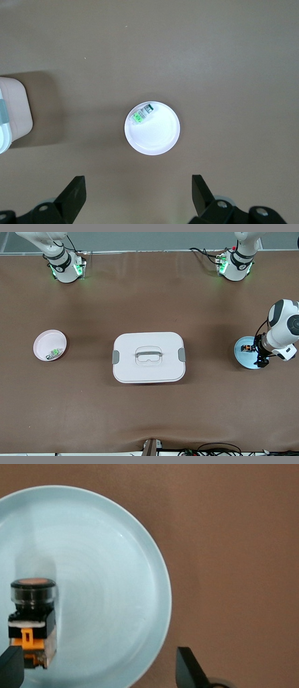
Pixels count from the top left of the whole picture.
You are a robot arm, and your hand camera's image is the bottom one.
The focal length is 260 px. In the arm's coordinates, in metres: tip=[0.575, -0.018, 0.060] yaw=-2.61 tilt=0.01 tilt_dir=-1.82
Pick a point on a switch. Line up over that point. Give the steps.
Switch: at (33, 614)
Spot straight below the gripper: (104, 627)
Offset right in the picture ≈ -0.051 m
Offset up in the picture ≈ 0.022 m
Picture right, in the arm's axes = (cos(yaw), sin(yaw)) = (cos(-2.61), sin(-2.61)) = (-0.862, -0.507)
Picture up, in the arm's axes = (-sin(yaw), cos(yaw)) = (0.507, -0.862)
Move = offset right × picture right + offset up × picture up = -0.051 × (-0.862, -0.507) + 0.022 × (0.507, -0.862) = (0.055, 0.007) m
New position = tip + move = (0.575, -0.018) + (0.055, 0.007) = (0.630, -0.011) m
Distance to move = √(0.055² + 0.007²) = 0.055 m
Lined up to begin with (within 0.02 m)? 0.055 ≥ 0.02, so no
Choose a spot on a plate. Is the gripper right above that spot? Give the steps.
Plate: at (100, 567)
Spot straight below the gripper: (104, 627)
Offset right in the picture ≈ -0.002 m
Offset up in the picture ≈ 0.054 m
Picture right, in the arm's axes = (cos(yaw), sin(yaw)) = (cos(-2.61), sin(-2.61)) = (-0.862, -0.507)
Picture up, in the arm's axes = (-sin(yaw), cos(yaw)) = (0.507, -0.862)
Move = offset right × picture right + offset up × picture up = -0.002 × (-0.862, -0.507) + 0.054 × (0.507, -0.862) = (0.029, -0.046) m
New position = tip + move = (0.575, -0.018) + (0.029, -0.046) = (0.604, -0.064) m
Distance to move = √(0.029² + (-0.046)²) = 0.054 m
Lined up (within 0.02 m)? 0.054 ≥ 0.02, so no
